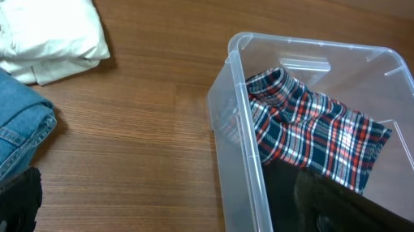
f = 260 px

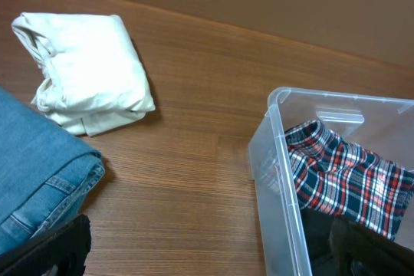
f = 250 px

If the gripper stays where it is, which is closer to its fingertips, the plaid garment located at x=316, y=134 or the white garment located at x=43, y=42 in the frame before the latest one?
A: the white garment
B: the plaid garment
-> A
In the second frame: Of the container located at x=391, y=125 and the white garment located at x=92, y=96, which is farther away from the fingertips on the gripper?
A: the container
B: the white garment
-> A
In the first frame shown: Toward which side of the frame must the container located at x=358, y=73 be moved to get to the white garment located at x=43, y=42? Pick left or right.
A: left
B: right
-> A
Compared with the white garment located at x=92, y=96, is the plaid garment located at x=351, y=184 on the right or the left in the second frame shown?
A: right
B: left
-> A
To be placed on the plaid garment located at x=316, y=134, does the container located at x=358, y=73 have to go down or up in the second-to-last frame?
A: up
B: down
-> B
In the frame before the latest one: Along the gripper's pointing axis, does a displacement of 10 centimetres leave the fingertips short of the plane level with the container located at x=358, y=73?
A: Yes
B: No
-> A
